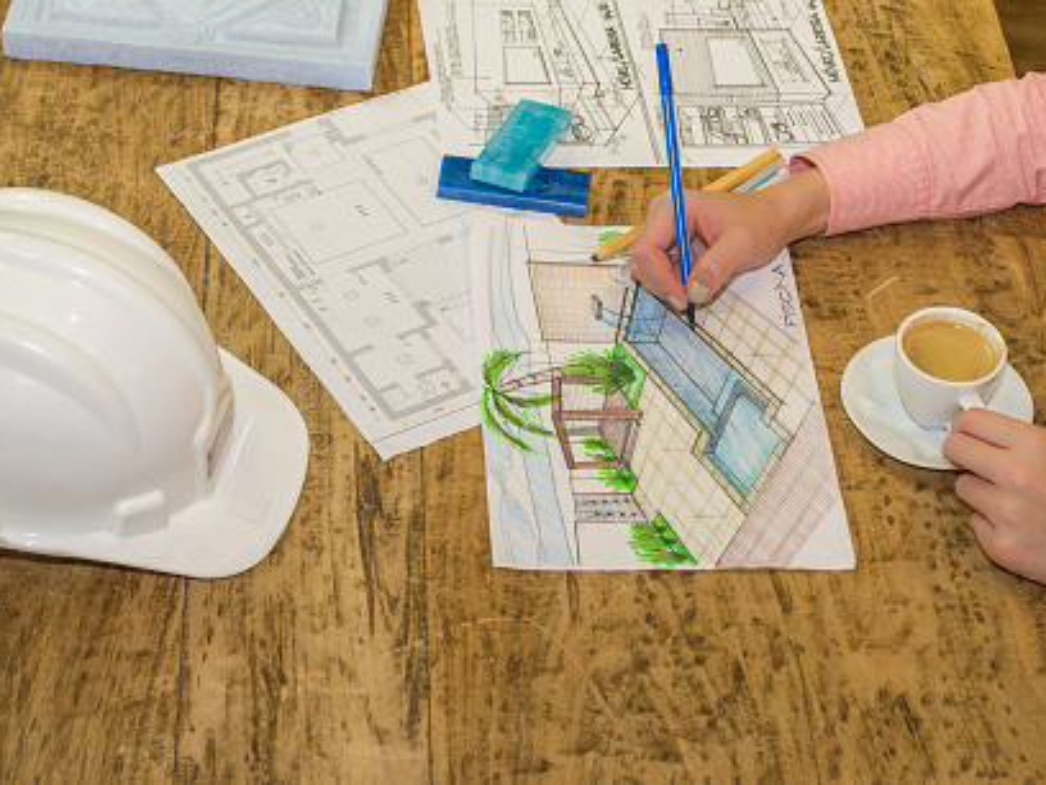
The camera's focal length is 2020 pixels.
what length is the blue pen seen at x=675, y=175
A: 170 mm
B: 107 mm
A
In the real world, how wide is the white coffee cup seen at x=947, y=362?
A: 66 mm
B: 95 mm
C: 136 mm
A
what length is the white saucer seen at x=896, y=419
A: 881 mm
B: 219 mm
C: 439 mm
D: 109 mm
D
How far is it from the white saucer seen at x=896, y=419 over to the white coffee cup seen at x=947, y=362?
A: 26 mm
B: 16 mm
C: 73 mm
D: 44 mm
D
Ignore everything else; how wide is the blue pen seen at x=675, y=175?
8 mm
What depth does the camera see the white coffee cup seen at x=947, y=362 at?
A: 1666 mm
B: 1158 mm
C: 805 mm
D: 2396 mm
B
